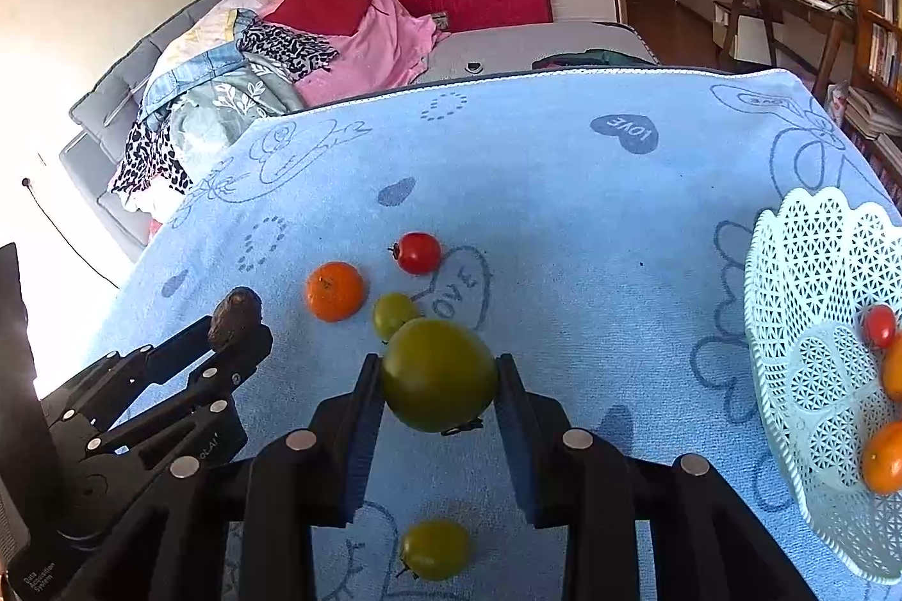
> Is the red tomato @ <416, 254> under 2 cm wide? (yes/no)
no
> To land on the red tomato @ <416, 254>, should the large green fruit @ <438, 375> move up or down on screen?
up
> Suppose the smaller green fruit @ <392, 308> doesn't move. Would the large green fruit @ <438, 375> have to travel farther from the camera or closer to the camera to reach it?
farther
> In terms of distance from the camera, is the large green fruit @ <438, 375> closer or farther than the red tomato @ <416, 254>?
closer
